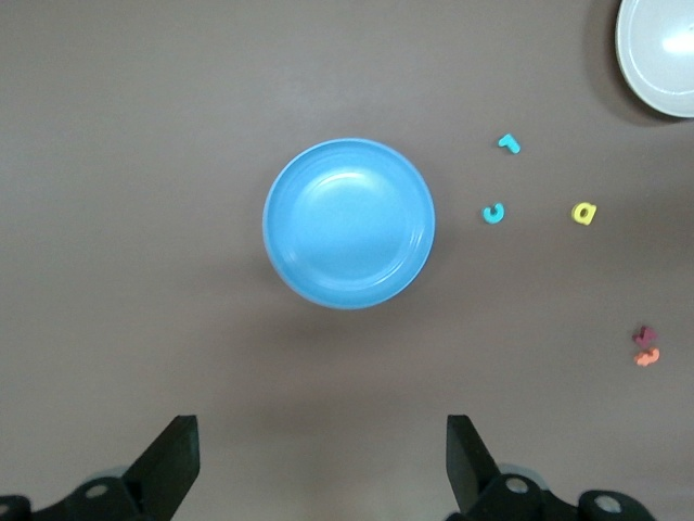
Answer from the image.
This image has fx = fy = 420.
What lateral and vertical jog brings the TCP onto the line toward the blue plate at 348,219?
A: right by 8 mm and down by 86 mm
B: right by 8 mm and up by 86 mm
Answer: B
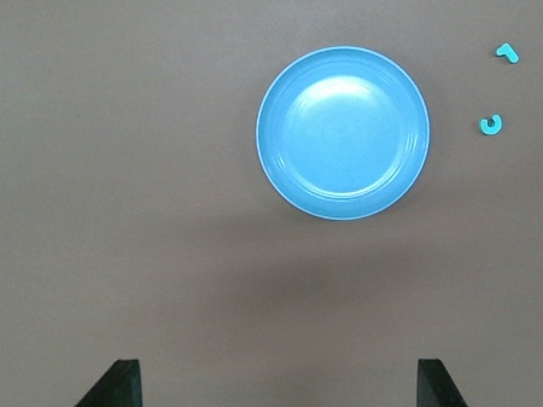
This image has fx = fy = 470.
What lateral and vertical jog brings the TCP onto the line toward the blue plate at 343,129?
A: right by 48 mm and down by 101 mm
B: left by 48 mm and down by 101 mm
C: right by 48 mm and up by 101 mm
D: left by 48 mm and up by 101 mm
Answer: C
